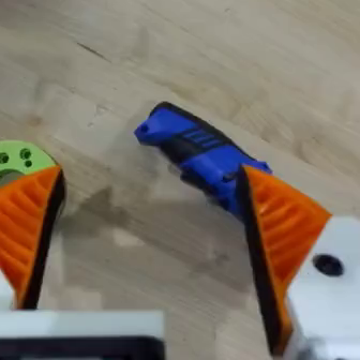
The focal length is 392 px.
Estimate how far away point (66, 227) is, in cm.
31.1
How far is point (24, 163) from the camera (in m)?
0.298
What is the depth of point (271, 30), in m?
0.340
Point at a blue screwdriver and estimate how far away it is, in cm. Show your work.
Location: (196, 155)
Edges: (185, 180), (219, 130)
Apparent span = sqrt((219 - 185)**2 + (180 - 130)**2) = 60 px
Real span ~ 4.6 cm
Depth = focal length * real span / apparent span = 392 * 4.6 / 60 = 30.1 cm
